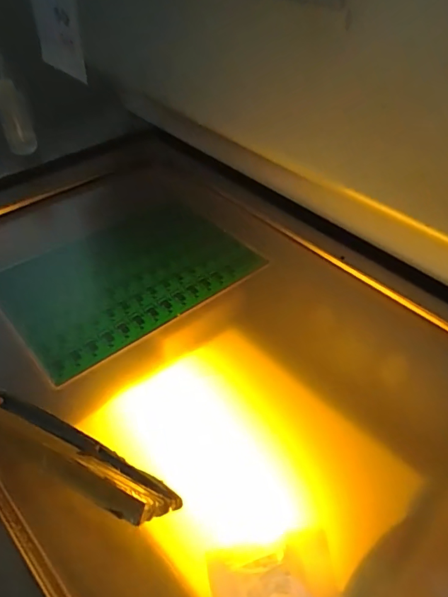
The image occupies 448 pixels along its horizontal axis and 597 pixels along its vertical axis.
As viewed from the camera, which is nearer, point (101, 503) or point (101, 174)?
point (101, 503)

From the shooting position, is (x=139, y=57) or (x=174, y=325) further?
(x=174, y=325)

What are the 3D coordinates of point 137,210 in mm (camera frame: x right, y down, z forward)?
(-202, -206, 1038)

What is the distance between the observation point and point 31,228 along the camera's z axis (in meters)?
0.969

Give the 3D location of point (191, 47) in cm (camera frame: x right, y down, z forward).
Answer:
(-5.6, -43.1, 77.1)

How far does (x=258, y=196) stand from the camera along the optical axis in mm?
1033

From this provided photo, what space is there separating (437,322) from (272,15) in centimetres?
59.2

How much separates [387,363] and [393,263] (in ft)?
0.688

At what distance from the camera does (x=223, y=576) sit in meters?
0.656

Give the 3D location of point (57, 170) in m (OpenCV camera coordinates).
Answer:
(-0.379, -0.291, 1.014)

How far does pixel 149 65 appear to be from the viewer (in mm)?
859

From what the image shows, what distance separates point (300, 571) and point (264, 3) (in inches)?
31.67

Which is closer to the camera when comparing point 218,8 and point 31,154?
point 218,8

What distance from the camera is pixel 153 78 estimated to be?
35.71 inches

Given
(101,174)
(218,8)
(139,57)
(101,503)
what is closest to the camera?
(101,503)

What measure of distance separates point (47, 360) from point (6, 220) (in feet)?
1.319

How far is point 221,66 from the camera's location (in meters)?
0.794

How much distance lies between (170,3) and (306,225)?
1.610 feet

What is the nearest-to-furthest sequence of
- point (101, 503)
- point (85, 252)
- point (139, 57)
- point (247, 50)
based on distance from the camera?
point (101, 503)
point (247, 50)
point (139, 57)
point (85, 252)

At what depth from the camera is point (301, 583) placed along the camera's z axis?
0.656 m

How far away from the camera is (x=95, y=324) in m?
0.772

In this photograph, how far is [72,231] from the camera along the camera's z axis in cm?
99.7

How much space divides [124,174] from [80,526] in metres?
0.768
